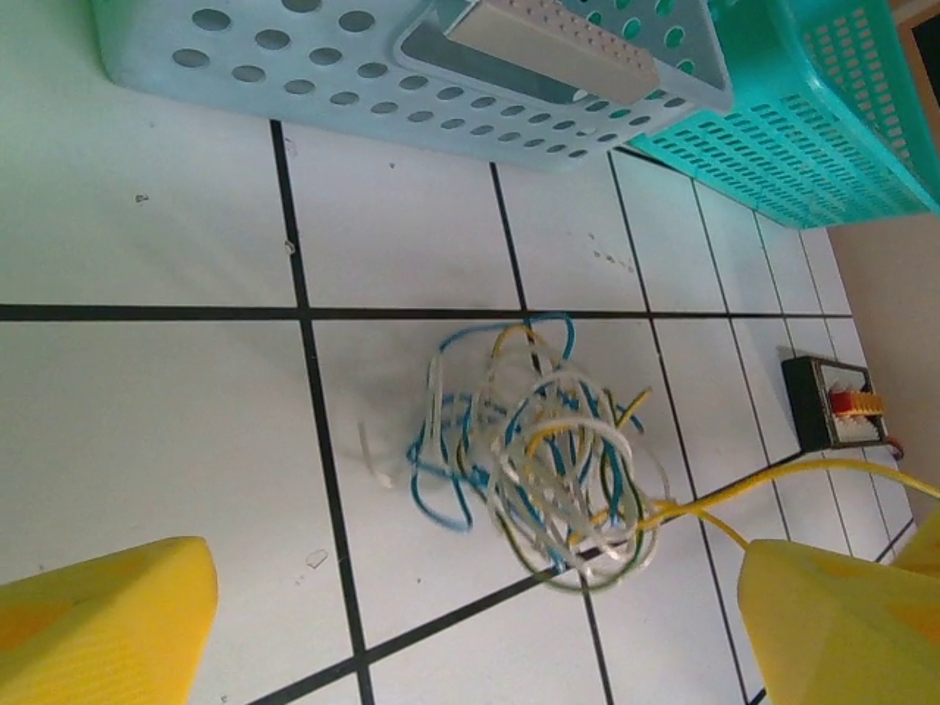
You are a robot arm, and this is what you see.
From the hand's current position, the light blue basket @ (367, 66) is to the left.
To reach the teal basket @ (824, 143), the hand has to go right.
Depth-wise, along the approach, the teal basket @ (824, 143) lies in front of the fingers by 27 cm.
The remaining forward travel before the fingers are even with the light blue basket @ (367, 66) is 11 cm.
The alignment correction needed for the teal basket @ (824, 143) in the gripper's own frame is 19 cm right and 4 cm up.
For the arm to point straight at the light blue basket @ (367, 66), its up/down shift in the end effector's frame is 7 cm up.
